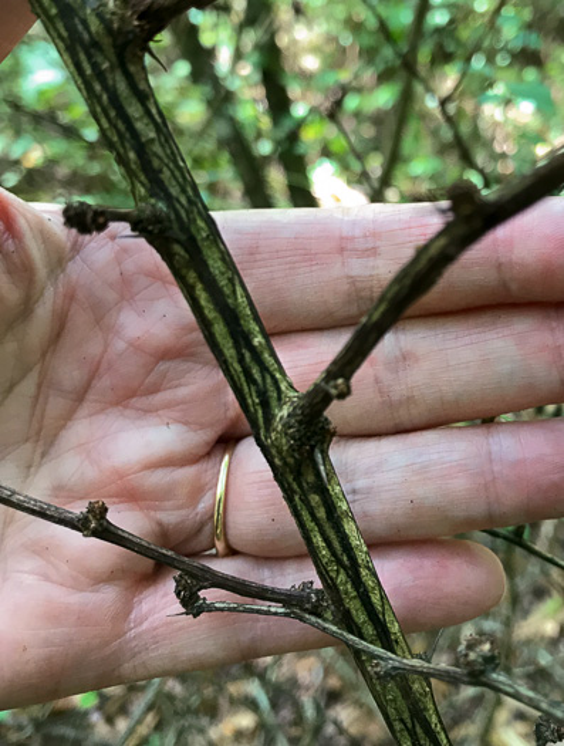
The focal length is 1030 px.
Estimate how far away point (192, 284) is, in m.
0.123
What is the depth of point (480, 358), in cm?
16.6
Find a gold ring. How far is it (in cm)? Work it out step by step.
Position in the image: (222, 505)
Edges: (219, 556), (228, 444)
Size in the image = √((228 - 219)² + (556 - 444)²) = 112 px
Real size ≈ 1.9 cm
Depth = focal length · real size / size in the image = 1030 · 1.9 / 112 = 17.5 cm
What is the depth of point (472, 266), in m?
0.162
